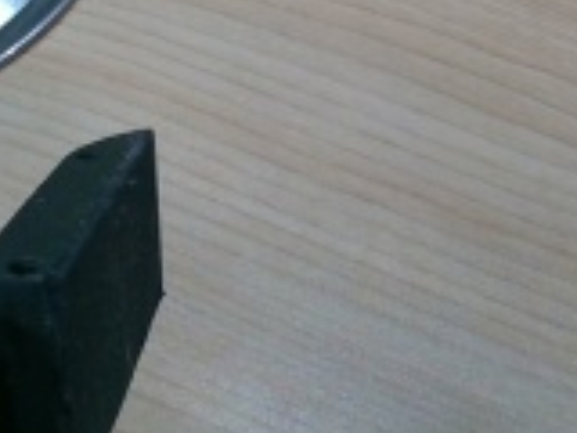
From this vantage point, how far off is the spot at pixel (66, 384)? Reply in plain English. It's about 7.2 cm away.
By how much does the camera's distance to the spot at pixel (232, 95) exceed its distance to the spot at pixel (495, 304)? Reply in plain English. By about 2.8 cm.
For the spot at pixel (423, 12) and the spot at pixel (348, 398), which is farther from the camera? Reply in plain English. It would be the spot at pixel (423, 12).
